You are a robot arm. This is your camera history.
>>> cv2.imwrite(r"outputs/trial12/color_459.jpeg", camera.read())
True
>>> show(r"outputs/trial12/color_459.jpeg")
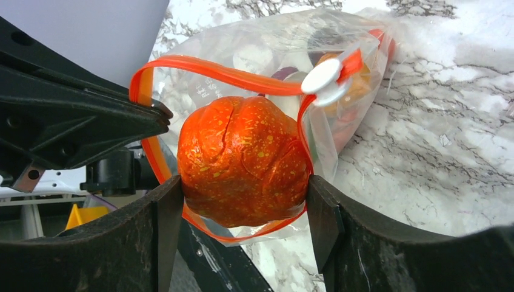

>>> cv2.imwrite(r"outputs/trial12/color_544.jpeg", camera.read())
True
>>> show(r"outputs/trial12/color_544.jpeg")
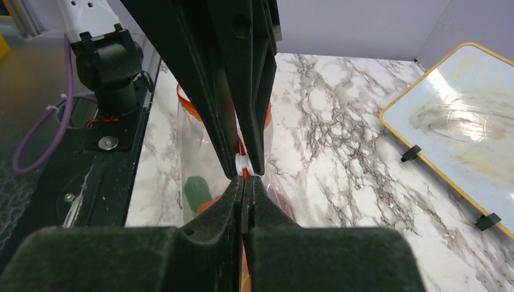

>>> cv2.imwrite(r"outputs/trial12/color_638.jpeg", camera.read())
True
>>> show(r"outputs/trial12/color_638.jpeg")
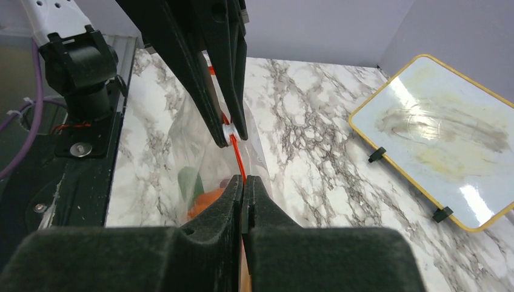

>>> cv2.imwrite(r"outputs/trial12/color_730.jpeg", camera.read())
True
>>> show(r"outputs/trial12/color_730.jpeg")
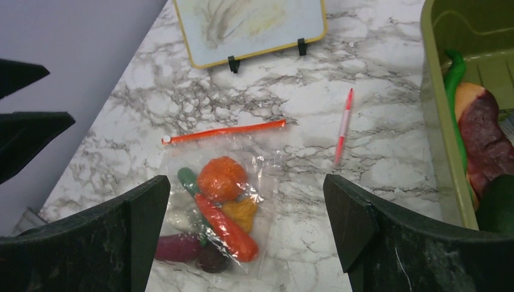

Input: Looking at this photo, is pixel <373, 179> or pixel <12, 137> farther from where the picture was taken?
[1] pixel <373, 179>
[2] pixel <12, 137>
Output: 1
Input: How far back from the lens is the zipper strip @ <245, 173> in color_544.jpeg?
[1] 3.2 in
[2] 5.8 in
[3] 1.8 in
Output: 2
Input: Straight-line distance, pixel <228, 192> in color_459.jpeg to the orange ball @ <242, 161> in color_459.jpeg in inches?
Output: 0.8 in
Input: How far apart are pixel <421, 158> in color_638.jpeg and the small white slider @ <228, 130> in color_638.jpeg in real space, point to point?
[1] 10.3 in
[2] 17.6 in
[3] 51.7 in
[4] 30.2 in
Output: 2
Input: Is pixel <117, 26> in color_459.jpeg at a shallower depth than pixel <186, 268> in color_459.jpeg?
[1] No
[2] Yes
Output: 1
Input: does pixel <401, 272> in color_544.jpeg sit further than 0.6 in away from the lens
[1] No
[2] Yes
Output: 2
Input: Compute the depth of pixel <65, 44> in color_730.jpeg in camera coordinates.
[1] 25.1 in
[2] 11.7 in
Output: 1
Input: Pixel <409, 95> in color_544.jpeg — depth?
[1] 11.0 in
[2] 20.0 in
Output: 2
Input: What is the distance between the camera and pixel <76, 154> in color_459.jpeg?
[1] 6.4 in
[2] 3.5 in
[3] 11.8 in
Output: 1
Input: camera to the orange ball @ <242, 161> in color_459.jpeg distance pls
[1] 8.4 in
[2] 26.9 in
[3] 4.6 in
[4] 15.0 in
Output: 3
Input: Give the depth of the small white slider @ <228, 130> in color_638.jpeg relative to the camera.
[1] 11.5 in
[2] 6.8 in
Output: 2
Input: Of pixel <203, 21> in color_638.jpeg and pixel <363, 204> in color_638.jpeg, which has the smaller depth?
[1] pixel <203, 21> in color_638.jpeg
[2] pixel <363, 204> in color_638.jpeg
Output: 1
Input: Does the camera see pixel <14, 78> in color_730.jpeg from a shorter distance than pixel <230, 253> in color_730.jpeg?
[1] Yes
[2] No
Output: 1
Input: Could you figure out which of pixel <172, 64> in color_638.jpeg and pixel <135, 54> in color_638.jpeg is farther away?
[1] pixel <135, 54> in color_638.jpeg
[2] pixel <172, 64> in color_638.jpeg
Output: 1
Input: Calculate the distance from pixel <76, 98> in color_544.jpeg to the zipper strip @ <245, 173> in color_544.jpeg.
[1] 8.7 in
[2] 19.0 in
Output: 2
